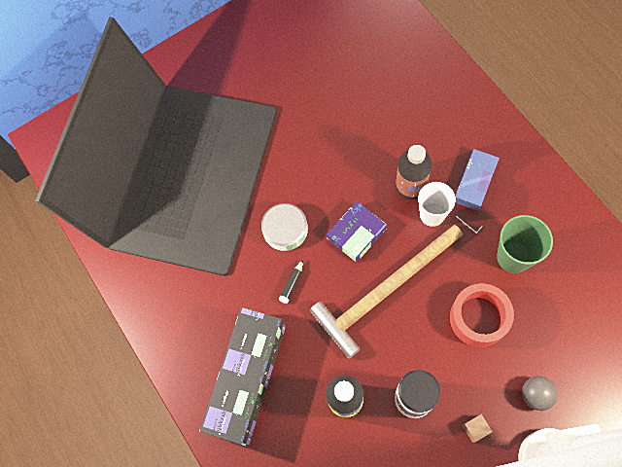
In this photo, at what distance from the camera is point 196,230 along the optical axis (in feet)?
4.321

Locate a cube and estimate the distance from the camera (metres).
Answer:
[477,428], 1.147 metres

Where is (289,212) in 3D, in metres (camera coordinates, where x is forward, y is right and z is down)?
(1.291, -0.041, -0.039)

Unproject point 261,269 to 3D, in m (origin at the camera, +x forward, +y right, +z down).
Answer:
(1.295, -0.091, 0.068)

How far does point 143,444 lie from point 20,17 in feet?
4.479

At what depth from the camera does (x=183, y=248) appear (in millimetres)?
1307

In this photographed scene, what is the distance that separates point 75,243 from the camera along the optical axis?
1337 millimetres

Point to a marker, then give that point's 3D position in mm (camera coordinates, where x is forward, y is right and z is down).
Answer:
[291, 283], at (1264, -36, 91)

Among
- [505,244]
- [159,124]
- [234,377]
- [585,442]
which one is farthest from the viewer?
[159,124]

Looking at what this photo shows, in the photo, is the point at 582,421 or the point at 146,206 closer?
the point at 582,421

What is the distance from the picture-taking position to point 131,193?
135.1 centimetres

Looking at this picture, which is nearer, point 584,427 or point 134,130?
point 584,427

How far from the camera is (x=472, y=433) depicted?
1.145 m

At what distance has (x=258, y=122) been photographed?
1.384 m

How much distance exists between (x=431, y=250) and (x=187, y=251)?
454mm

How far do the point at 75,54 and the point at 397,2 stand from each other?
0.667 m

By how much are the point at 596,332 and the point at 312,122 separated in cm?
65.8

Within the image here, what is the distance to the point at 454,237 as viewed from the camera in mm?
1267

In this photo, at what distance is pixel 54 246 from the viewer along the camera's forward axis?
2.351 m
